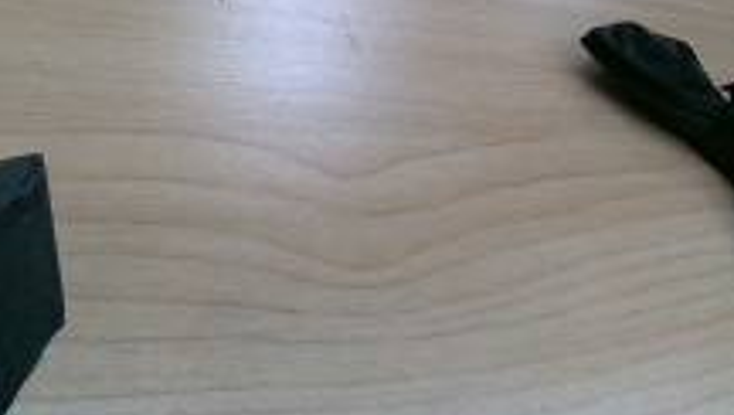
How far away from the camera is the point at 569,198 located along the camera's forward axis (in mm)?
185

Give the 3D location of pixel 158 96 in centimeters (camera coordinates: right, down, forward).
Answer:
(-4.8, -2.5, 16.6)

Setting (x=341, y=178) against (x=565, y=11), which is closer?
(x=341, y=178)

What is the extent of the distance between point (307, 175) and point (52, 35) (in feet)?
0.229

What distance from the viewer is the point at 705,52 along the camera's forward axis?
25.9 centimetres

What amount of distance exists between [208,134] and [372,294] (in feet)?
0.170

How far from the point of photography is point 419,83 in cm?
19.9

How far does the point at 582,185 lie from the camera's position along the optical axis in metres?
0.190

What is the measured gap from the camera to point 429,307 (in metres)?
0.150

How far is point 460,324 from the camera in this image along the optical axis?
149 mm

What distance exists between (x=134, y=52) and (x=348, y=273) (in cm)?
7.6

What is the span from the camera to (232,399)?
0.125m

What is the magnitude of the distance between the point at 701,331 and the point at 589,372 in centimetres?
3.4

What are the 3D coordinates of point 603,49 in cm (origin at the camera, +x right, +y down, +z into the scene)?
(6.8, -4.6, 21.4)

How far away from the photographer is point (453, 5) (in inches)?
9.10

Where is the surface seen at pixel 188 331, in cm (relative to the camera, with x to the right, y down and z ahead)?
(-3.2, 2.2, 13.1)

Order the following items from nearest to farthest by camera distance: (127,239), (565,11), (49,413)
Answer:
(49,413) → (127,239) → (565,11)

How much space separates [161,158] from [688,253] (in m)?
0.128

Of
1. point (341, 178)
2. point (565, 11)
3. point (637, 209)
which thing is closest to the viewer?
point (341, 178)

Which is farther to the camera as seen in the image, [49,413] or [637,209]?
[637,209]

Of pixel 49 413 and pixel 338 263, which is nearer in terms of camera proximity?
pixel 49 413

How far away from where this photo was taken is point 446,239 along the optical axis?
0.537 feet

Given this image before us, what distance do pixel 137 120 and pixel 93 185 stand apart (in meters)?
0.021
